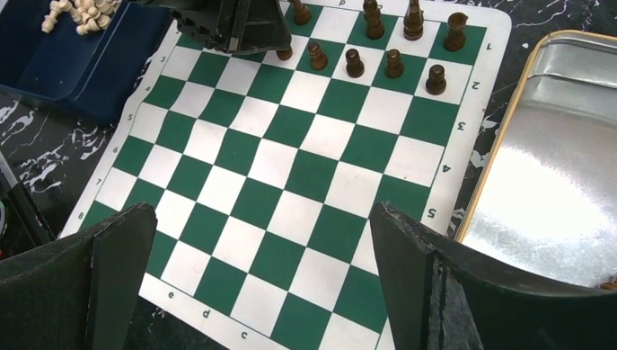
Of the spot at [336, 105] and the spot at [113, 118], the one farther from the camera is the spot at [113, 118].
The difference in camera distance, the spot at [463, 120] minus the spot at [235, 4], is 0.046 m.
The picture puts the spot at [594, 271] at a depth of 0.257 m.
Given the spot at [524, 178] and the spot at [282, 87], the farther one from the lens is the spot at [282, 87].
From the spot at [336, 105] to the spot at [463, 120] it is 0.103 m.
